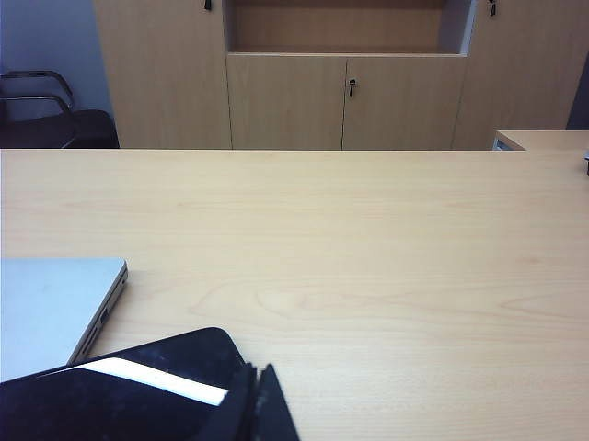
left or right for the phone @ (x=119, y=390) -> left
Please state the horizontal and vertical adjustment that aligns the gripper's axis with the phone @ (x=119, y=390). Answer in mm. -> 99 mm left, then 134 mm down
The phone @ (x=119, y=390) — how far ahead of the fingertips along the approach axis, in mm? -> approx. 94 mm
